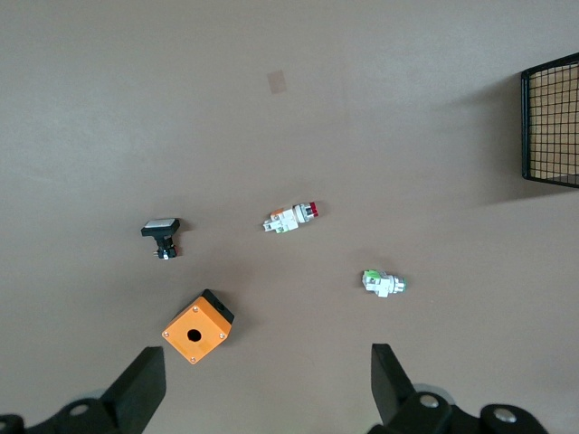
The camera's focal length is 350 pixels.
Query: If a plate must go to the left of both the green-capped button near (384, 283) and the black button near (162, 235) in the image, which one must it go beside, the green-capped button near (384, 283) or the black button near (162, 235)?
Result: The black button
Query: Between saying the green-capped button near (384, 283) is on the photo's right and saying it is on the photo's left, which is accurate, the first or the second?
Result: The first
